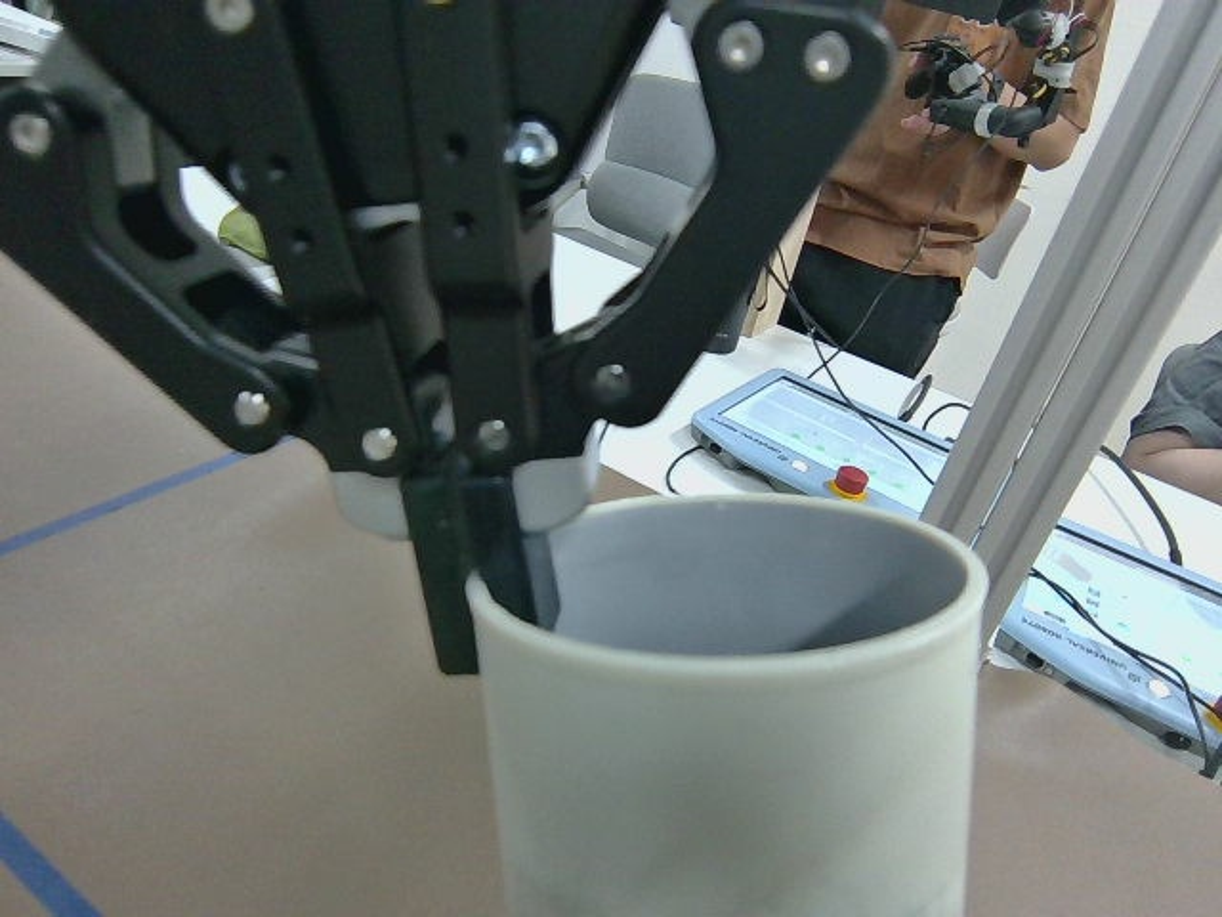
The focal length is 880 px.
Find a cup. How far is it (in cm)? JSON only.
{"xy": [732, 736], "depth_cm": 10.1}
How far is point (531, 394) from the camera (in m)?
0.12
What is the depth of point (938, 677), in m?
0.11
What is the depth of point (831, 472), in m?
0.85
